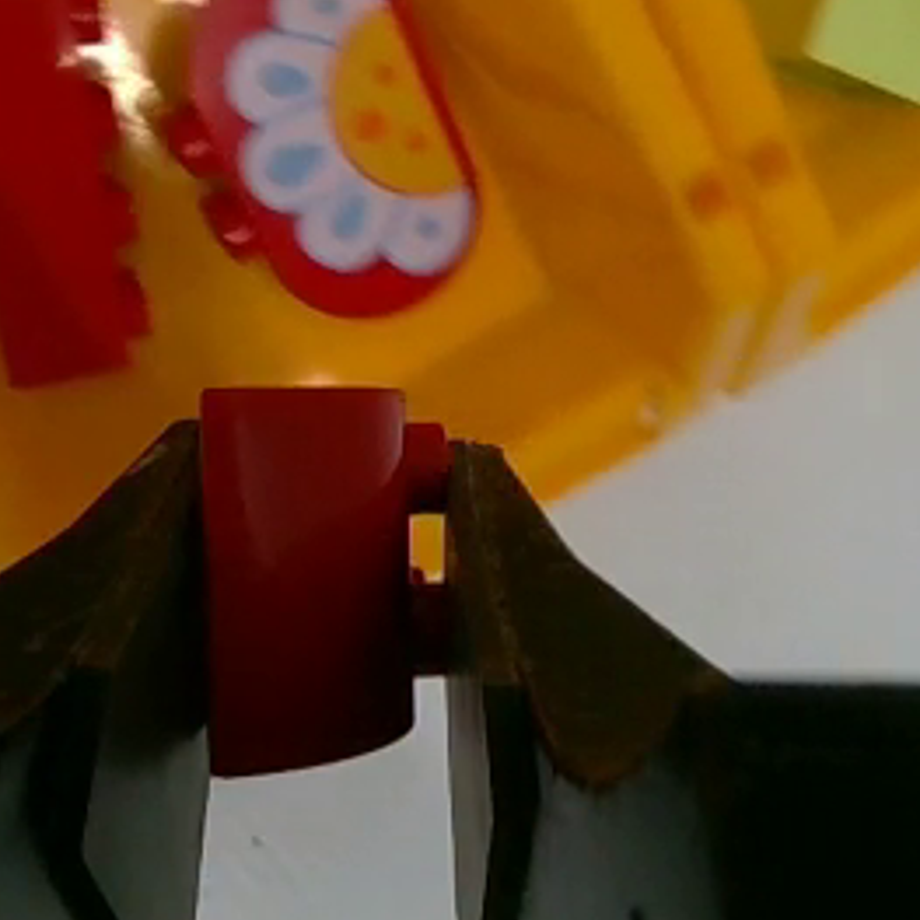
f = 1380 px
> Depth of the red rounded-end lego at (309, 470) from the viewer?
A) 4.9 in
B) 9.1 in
A
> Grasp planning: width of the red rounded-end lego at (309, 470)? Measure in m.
0.019 m.
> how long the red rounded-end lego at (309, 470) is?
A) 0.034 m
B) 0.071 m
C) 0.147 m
A
